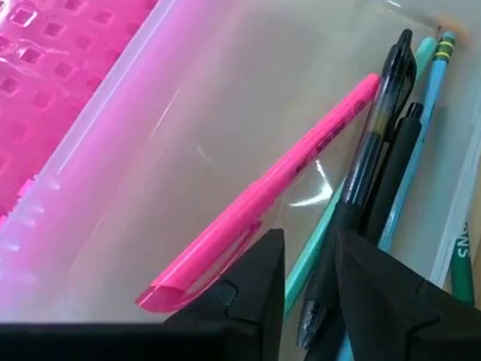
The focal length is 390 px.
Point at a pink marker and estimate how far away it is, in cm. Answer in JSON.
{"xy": [188, 275], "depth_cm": 14.1}
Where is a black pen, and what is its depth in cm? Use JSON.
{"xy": [398, 76], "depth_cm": 17.2}
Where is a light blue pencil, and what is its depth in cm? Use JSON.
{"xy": [445, 48], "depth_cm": 18.5}
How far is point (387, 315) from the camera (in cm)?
7.0
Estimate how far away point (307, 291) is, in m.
0.144
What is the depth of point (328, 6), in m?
0.198
